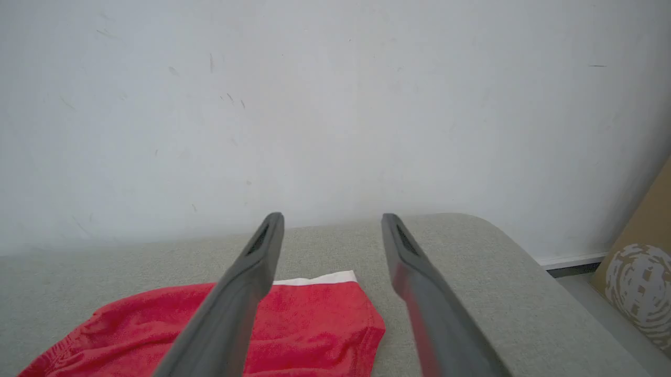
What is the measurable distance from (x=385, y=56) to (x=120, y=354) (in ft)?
1.62

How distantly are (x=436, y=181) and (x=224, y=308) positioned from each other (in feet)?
1.71

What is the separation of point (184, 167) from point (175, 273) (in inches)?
8.46

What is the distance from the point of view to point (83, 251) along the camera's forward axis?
422 mm

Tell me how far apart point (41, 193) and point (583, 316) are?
0.90 m

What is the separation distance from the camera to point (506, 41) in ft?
1.32

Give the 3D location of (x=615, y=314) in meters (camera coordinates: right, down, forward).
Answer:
(0.700, 0.313, 0.595)

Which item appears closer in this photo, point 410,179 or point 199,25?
point 199,25

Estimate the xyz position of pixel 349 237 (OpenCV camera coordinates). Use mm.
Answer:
(26, 77, 397)

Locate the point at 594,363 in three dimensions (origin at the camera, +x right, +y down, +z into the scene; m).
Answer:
(0.242, 0.162, 0.222)

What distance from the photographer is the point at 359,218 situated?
1.842 feet

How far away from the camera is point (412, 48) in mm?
403

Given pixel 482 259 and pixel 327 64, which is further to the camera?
pixel 327 64

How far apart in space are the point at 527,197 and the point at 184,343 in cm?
68.9

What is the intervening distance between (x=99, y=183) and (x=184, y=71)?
0.29m

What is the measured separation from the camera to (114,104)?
1.379ft

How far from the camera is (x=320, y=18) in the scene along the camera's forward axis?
0.38 m

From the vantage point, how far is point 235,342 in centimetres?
6.3

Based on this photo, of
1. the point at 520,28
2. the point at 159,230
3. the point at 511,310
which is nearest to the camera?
the point at 511,310

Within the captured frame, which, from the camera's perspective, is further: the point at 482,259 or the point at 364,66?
the point at 364,66

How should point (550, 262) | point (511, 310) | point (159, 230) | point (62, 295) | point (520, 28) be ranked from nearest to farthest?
point (511, 310) < point (62, 295) < point (520, 28) < point (159, 230) < point (550, 262)

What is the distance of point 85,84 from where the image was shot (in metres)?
0.40

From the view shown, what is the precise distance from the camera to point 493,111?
46.0cm
